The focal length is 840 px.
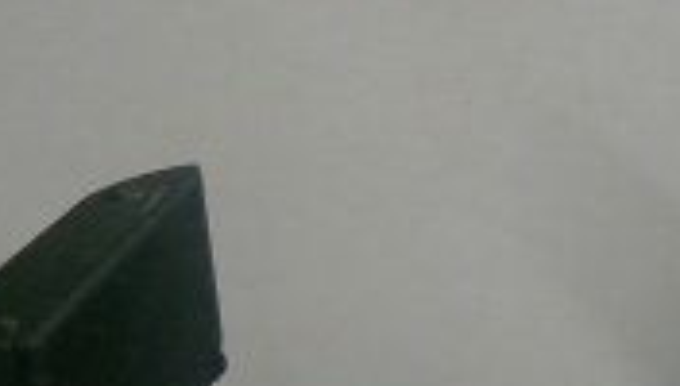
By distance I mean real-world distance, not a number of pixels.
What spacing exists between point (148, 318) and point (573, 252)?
3.98 inches

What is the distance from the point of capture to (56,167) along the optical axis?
0.258 meters

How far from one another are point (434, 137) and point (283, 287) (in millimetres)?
49

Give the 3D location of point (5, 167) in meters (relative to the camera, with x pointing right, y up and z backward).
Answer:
(-0.097, 0.007, -0.270)

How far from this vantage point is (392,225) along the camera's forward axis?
189mm

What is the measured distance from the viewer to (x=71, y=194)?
0.249 m

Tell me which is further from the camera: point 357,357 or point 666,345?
point 357,357

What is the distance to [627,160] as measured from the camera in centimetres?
16.6

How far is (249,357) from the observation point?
19.2 cm

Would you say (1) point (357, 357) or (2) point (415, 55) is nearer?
(1) point (357, 357)

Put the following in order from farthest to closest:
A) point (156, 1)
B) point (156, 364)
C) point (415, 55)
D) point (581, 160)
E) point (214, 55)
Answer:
point (156, 1) > point (214, 55) > point (415, 55) > point (581, 160) > point (156, 364)

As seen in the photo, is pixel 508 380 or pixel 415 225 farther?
pixel 415 225

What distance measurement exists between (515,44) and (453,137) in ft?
0.089

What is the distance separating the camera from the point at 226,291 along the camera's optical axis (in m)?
0.205

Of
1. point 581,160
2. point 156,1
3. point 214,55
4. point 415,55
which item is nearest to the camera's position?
point 581,160

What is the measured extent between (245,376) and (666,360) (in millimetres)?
92

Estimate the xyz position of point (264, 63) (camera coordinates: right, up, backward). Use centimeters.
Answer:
(-1.9, 3.5, -23.5)

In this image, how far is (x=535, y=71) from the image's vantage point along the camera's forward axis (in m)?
0.188

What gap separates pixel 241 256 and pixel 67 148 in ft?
0.264

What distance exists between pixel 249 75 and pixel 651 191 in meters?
0.118

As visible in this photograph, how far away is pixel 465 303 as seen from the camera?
170mm

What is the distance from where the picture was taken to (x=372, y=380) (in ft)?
0.568

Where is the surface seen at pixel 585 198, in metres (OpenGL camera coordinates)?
(0.050, -0.001, -0.167)
